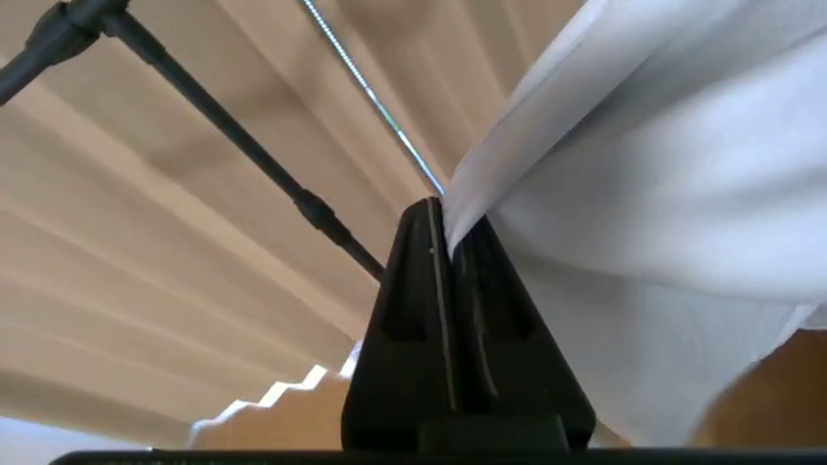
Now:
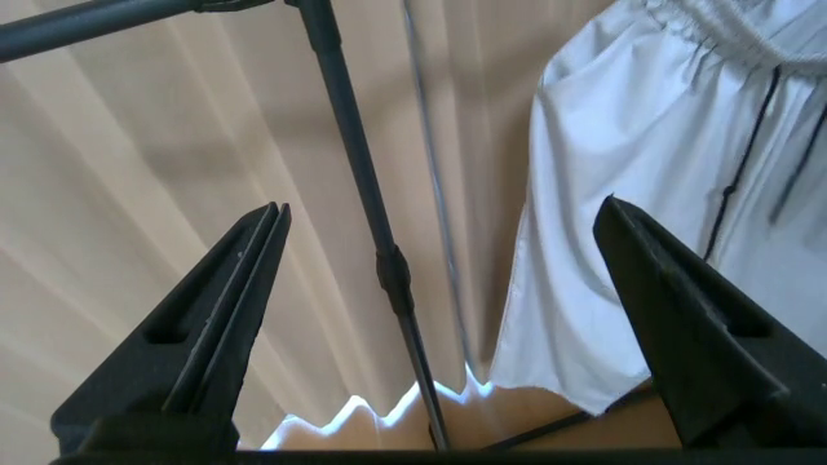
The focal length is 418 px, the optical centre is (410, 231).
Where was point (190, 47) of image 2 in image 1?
[139, 68]
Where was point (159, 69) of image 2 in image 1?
[127, 91]
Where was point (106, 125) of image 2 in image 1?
[113, 145]
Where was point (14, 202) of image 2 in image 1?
[84, 215]
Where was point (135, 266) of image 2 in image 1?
[183, 245]
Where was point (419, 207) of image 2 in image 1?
[385, 145]
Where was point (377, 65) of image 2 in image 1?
[288, 33]
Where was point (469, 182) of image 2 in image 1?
[423, 111]
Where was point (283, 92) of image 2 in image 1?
[226, 80]
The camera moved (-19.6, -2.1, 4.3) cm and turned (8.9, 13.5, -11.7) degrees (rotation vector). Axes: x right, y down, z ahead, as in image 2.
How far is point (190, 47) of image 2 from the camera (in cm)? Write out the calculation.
In image 1: (139, 68)
Lens distortion: small
Corrected for the turn = (139, 68) rotated by (-8.9, -13.5, 11.7) degrees = (38, 48)
Disparity in x = 38 - 190 = -152 px
Pixels from centre = 38 - 410 = -372 px
Depth = (focal length × move right - pixels from centre × move ahead) / disparity = (418 × (-19.6) - (-372) × 4.3) / (-152) = (-8192.8 - (-1599.6)) / (-152) = -6593.2 / (-152) = 43.4 cm
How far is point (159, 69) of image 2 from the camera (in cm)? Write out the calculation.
In image 1: (127, 91)
Lens distortion: small
Corrected for the turn = (127, 91) rotated by (-8.9, -13.5, 11.7) degrees = (13, 67)
Disparity in x = 13 - 159 = -146 px
Pixels from centre = 13 - 410 = -397 px
Depth = (focal length × move right - pixels from centre × move ahead) / disparity = (418 × (-19.6) - (-397) × 4.3) / (-146) = (-8192.8 - (-1707.1)) / (-146) = -6485.7 / (-146) = 44.4 cm
